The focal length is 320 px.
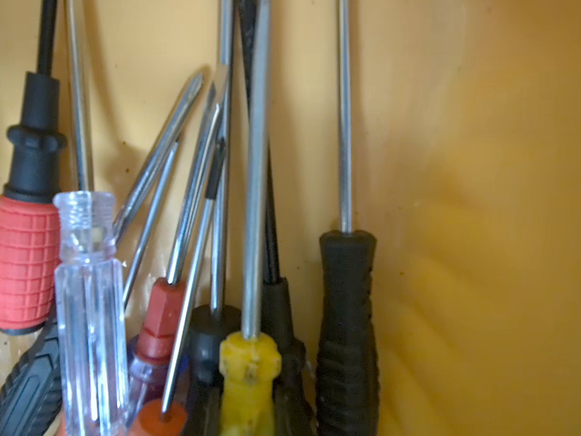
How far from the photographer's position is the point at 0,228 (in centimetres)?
8.4

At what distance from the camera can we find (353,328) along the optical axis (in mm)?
107

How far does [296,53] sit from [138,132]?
0.181ft

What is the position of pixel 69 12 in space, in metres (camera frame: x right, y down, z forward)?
(-0.069, -0.061, 0.091)

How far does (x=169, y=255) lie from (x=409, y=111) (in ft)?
0.283

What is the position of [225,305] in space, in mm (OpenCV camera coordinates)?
(-24, 29, 113)

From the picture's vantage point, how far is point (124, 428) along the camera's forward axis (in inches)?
3.85

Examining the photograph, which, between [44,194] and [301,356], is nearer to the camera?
[44,194]

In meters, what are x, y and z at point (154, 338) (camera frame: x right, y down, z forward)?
(-0.046, 0.038, 0.103)

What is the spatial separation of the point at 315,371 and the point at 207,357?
0.040m

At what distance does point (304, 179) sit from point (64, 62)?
3.40 inches

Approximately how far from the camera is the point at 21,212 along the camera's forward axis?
0.276ft

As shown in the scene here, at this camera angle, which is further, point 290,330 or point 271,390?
point 290,330

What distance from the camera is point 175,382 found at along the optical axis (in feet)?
0.337

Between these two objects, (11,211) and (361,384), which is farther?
(361,384)

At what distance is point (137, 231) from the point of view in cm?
10.6

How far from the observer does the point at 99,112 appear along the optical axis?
98 mm

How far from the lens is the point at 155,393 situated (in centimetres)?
10.4

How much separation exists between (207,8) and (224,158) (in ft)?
0.142

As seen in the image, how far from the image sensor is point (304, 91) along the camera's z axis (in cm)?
10.2

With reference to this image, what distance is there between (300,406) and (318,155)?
0.067 m
